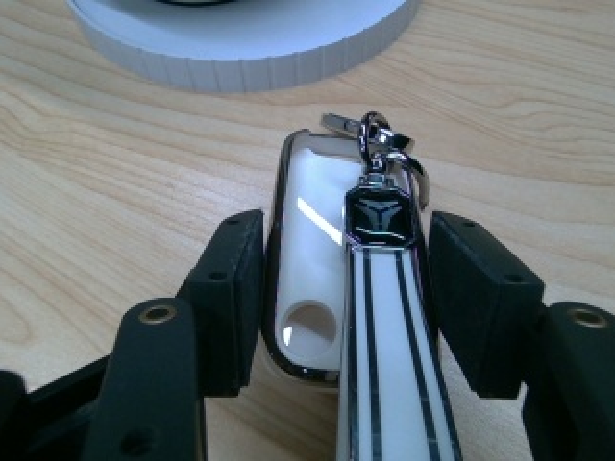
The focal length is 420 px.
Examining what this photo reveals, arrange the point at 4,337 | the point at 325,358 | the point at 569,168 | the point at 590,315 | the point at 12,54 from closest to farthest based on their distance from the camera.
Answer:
the point at 590,315
the point at 325,358
the point at 4,337
the point at 569,168
the point at 12,54

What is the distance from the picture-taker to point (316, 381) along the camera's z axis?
0.285 feet

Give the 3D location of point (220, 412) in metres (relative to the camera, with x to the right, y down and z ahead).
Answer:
(-0.023, 0.047, 0.109)

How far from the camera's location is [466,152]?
0.490ft

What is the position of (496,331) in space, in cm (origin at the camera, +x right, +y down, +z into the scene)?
(3.3, 1.8, 7.3)

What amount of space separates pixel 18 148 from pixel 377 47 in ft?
0.470

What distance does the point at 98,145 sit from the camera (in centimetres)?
15.3

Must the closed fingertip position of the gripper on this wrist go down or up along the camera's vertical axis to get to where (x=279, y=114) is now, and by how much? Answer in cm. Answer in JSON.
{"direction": "up", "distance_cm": 5.1}

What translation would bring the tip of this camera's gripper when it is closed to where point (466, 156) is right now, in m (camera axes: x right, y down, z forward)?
(0.046, -0.033, 0.036)

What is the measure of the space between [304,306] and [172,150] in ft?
0.286

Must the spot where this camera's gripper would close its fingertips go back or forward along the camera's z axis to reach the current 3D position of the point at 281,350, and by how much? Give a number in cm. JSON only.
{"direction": "back", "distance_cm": 2.2}

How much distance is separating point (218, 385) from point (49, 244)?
0.290 ft

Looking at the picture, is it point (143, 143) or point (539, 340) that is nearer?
point (539, 340)

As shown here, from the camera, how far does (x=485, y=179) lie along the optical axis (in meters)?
0.143

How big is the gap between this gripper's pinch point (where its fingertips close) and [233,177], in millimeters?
54

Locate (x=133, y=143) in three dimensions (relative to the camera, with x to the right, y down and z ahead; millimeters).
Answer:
(-63, -32, 153)

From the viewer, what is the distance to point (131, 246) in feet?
0.434

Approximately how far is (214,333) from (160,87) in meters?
0.126

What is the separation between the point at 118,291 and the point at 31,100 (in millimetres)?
95

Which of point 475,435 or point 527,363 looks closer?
point 527,363

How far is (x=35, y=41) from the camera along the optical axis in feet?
0.596

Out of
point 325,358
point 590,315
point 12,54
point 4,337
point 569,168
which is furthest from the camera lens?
point 12,54

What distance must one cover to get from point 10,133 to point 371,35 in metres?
0.143

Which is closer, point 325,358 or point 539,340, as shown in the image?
point 539,340

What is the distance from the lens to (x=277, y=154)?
149 mm

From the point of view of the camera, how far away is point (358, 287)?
0.278ft

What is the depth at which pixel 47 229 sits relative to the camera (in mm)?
136
